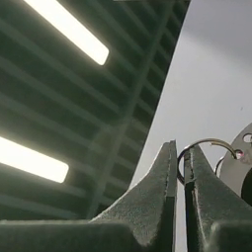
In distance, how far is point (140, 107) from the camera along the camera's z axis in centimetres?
278.1

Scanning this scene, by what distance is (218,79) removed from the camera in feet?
2.95

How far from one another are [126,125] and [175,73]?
1730 millimetres

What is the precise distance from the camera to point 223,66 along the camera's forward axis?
0.90 metres

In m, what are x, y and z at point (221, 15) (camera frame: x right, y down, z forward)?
(0.238, -0.277, 0.938)

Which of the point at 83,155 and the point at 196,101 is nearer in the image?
the point at 196,101

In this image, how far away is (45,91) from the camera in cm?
208.9

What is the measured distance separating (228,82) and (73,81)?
57.10 inches

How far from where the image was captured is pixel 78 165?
2418mm

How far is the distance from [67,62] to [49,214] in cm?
87.3

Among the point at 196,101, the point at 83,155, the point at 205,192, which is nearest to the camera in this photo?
the point at 205,192

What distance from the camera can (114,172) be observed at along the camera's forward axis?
106.70 inches

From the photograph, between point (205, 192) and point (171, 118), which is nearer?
point (205, 192)

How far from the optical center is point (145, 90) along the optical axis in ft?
9.11

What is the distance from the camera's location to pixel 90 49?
223.8 cm

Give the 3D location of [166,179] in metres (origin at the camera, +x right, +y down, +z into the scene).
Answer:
(0.011, 0.015, 0.106)

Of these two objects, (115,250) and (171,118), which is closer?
(115,250)

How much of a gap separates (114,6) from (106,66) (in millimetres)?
364

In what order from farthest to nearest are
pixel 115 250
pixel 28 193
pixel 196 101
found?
pixel 28 193, pixel 196 101, pixel 115 250

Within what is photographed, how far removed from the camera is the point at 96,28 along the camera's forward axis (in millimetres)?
2270

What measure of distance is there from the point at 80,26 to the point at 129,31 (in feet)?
1.52

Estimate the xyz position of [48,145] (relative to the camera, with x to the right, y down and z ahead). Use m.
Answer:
(-0.409, 0.105, 2.201)

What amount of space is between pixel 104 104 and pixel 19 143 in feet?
2.05
